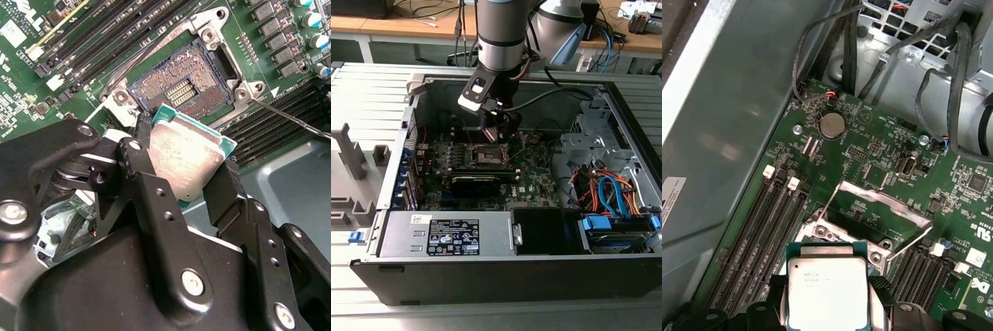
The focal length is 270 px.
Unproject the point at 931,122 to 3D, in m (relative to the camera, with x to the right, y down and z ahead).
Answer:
(0.089, -0.036, 0.241)

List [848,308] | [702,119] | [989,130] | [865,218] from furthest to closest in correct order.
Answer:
[989,130] → [865,218] → [848,308] → [702,119]

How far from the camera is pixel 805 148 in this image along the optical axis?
0.220 m

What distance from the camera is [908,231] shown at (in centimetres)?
21.8

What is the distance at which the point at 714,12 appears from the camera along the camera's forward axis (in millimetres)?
72

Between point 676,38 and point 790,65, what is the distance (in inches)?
5.02

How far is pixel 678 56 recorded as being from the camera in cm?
7.1

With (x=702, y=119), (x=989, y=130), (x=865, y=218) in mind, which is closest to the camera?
(x=702, y=119)

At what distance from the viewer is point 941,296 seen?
21.2 cm

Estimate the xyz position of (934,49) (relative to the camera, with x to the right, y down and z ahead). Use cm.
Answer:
(8.6, -9.4, 22.7)

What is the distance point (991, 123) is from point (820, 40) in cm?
16.0

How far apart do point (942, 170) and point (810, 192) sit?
106mm

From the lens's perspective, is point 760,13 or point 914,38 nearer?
point 760,13

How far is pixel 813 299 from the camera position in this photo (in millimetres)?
127

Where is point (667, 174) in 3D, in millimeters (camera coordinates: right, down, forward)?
(-60, 3, 98)

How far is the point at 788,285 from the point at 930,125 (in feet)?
0.593

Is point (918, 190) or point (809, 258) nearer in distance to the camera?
point (809, 258)

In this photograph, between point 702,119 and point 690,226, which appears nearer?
point 702,119

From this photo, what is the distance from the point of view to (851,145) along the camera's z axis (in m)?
0.221

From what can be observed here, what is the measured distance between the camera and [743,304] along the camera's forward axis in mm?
208

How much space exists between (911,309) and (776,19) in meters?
0.141

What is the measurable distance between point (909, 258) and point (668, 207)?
0.174 meters

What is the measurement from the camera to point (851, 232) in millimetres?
216
